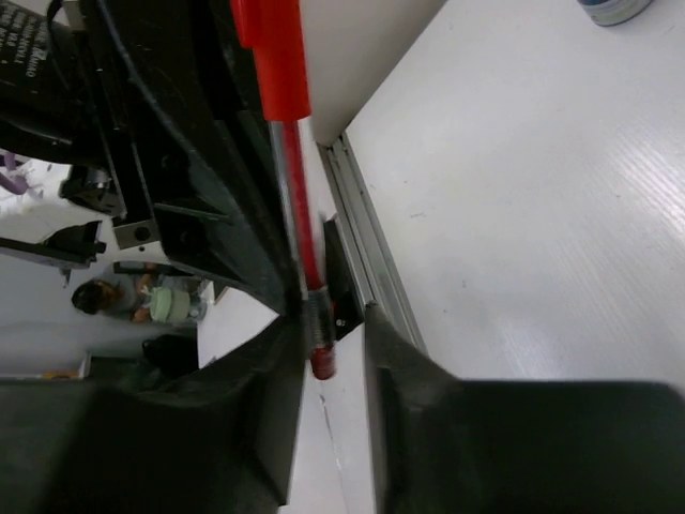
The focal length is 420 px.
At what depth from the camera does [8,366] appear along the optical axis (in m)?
2.274

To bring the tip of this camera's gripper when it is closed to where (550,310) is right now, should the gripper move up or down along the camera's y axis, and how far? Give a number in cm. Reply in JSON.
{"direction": "down", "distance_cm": 3.5}

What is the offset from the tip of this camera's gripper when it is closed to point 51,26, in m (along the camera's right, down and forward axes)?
(-0.134, -0.125, 0.045)

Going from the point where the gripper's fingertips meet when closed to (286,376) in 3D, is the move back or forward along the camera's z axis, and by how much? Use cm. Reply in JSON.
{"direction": "back", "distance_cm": 4.3}

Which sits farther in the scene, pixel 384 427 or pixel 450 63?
pixel 450 63

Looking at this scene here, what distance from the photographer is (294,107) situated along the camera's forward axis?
0.284 ft

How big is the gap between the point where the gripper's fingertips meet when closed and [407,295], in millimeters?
416

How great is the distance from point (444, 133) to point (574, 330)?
305 millimetres

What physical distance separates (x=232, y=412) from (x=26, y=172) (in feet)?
1.213

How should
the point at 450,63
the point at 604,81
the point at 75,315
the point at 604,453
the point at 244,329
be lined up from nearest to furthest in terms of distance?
the point at 604,453 < the point at 604,81 < the point at 450,63 < the point at 244,329 < the point at 75,315

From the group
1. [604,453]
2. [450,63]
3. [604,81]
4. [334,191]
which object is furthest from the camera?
[334,191]

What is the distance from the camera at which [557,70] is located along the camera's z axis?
452 mm

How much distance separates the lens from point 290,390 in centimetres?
11.2

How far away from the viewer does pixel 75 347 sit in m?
2.413

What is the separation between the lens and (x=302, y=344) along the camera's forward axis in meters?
0.131

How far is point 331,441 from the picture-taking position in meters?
0.616

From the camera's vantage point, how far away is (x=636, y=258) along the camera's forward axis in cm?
35.6

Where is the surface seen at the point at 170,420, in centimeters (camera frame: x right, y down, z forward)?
(-1.9, 1.8, 4.4)

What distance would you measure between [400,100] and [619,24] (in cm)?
30.8

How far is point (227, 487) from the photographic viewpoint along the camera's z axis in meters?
0.066

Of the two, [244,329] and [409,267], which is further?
[244,329]

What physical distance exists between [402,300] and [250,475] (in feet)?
1.634

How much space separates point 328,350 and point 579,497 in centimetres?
10.3

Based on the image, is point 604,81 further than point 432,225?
No

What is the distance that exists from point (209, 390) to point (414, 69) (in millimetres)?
660

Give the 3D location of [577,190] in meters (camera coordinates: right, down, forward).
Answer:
(0.221, -0.063, 0.409)

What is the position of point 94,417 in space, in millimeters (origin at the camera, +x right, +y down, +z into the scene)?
(-22, 14, 35)
